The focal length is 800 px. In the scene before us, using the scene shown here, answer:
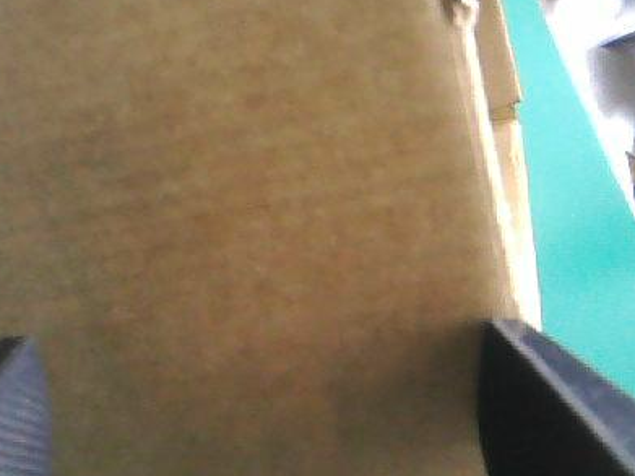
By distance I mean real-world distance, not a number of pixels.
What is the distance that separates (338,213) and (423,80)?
0.023 metres

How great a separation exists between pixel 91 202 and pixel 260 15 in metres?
0.038

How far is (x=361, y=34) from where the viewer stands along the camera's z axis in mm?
106

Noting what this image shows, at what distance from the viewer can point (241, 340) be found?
12.7cm

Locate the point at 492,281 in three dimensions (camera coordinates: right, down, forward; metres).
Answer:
(0.025, 0.006, 0.121)

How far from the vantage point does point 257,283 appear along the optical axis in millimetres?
122

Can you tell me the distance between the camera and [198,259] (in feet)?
0.397

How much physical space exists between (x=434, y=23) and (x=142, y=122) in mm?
42

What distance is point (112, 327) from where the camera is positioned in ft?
0.415

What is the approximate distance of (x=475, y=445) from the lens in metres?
0.133

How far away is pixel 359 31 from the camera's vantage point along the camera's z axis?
4.17 inches

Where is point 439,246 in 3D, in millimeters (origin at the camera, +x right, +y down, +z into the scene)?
(18, 1, 119)

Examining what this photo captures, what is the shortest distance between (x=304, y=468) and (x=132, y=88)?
0.069 metres

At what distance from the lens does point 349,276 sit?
121 mm

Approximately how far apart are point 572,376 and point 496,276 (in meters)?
0.022

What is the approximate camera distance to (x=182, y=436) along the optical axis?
13.5 centimetres

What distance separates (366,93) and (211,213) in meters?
0.029

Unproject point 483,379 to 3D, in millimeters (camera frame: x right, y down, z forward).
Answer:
(24, 20, 121)
